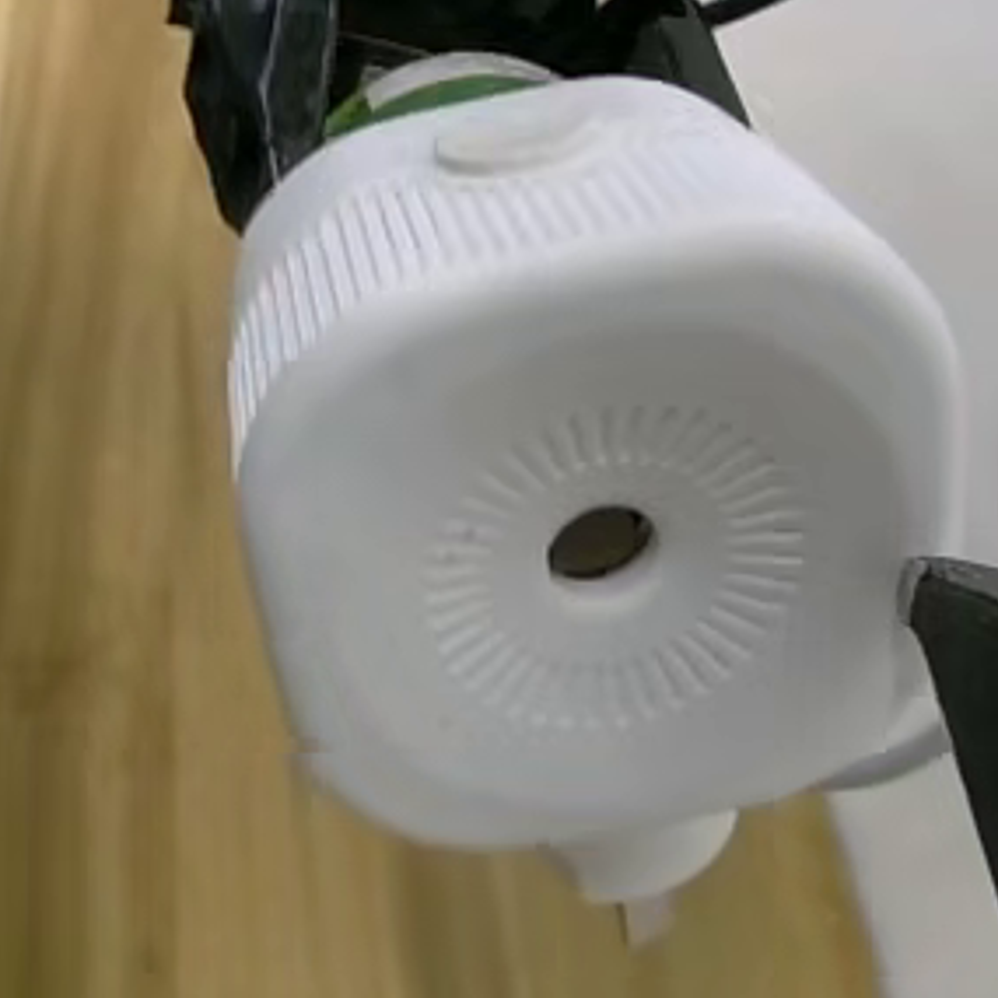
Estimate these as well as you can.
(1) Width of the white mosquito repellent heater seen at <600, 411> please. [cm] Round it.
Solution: 6 centimeters
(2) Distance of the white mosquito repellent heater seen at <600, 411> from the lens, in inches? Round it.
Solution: 4 inches
